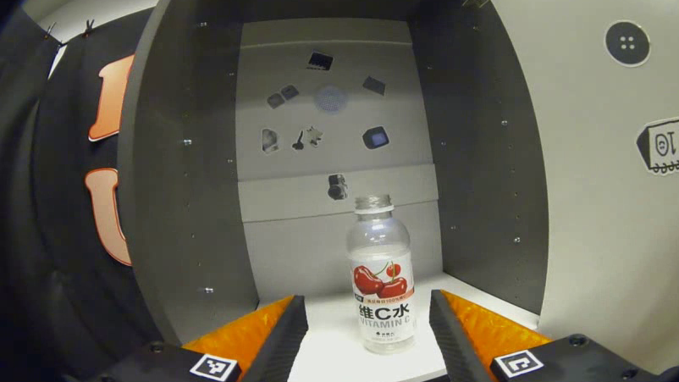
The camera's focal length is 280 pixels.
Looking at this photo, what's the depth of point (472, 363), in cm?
approximately 7.2 centimeters
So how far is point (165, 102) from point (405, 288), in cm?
approximately 30.2 centimeters
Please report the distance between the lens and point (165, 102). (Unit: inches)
approximately 7.7 inches
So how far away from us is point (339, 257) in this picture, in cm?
approximately 46.3 centimeters
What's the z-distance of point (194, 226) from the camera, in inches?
approximately 9.9 inches
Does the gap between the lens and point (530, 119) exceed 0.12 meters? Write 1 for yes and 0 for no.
1
